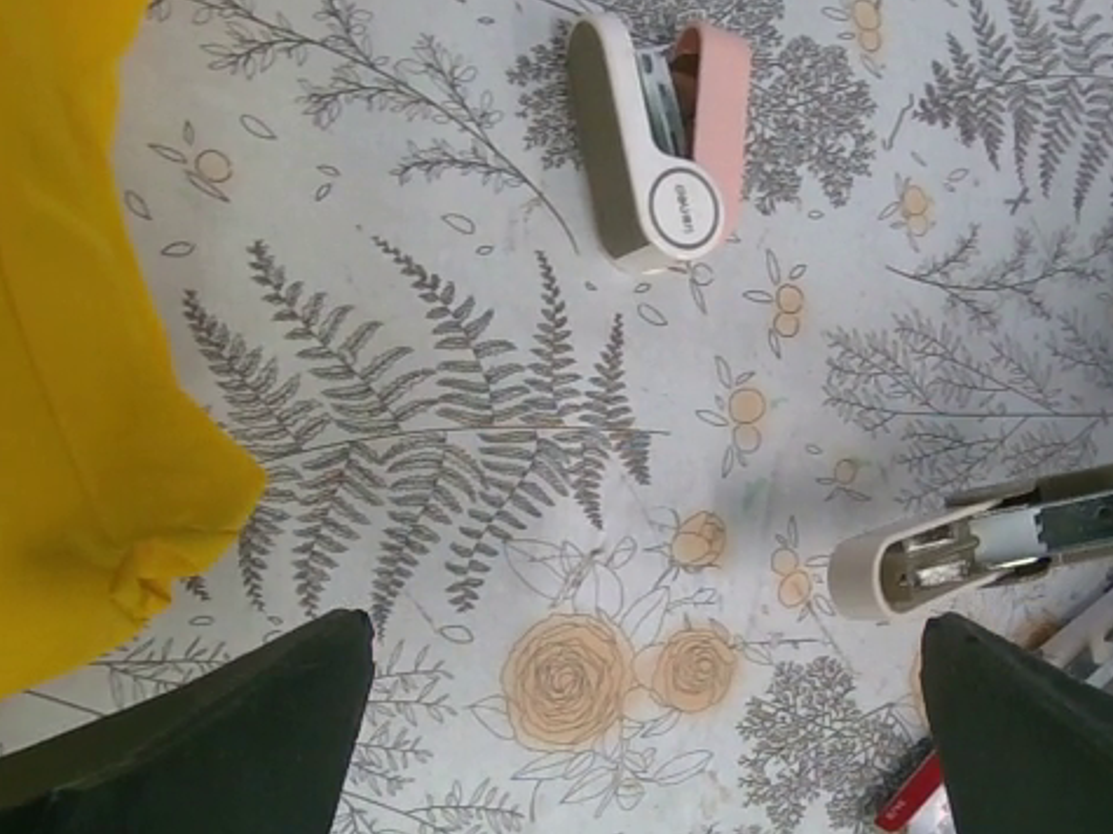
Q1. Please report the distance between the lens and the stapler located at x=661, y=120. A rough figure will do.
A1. 24 centimetres

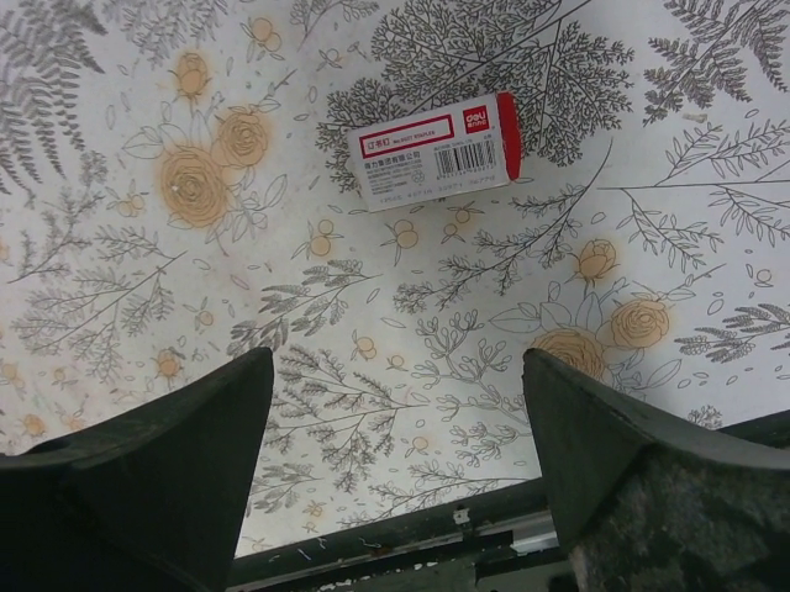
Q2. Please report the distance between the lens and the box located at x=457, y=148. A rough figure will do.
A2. 21 centimetres

